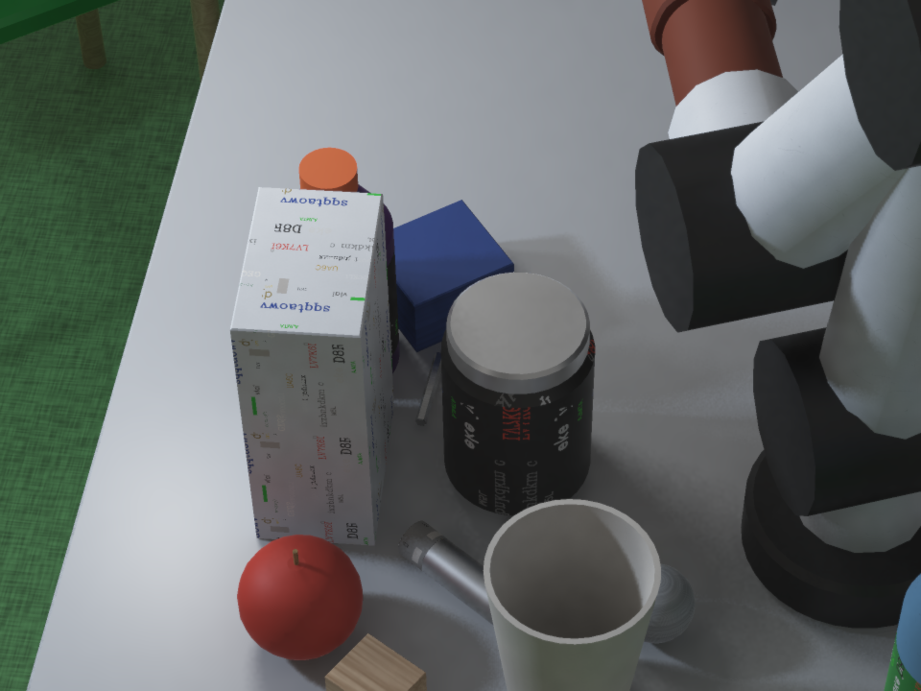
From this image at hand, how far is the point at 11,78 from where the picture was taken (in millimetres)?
2890

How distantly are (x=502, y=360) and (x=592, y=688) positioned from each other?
0.17 metres

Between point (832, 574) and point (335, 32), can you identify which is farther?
point (335, 32)

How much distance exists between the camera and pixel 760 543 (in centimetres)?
122.7

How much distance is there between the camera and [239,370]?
1.17 m

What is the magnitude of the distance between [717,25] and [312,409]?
27.3 cm

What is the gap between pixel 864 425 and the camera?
1.14 metres

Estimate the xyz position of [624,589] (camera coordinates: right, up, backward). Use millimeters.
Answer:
(79, -118, -1169)

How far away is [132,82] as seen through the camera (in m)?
2.88

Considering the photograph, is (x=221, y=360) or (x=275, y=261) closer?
(x=275, y=261)

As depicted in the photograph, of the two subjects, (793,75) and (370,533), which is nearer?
(370,533)

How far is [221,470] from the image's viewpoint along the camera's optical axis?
1.30 metres

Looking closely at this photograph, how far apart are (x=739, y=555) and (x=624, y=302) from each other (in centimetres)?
18.4

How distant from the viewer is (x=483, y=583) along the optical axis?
122.5cm

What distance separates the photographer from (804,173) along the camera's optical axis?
3.370 feet

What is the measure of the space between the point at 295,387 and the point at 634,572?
186 mm

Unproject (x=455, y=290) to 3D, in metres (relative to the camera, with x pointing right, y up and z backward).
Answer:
(-0.003, 0.030, -1.333)
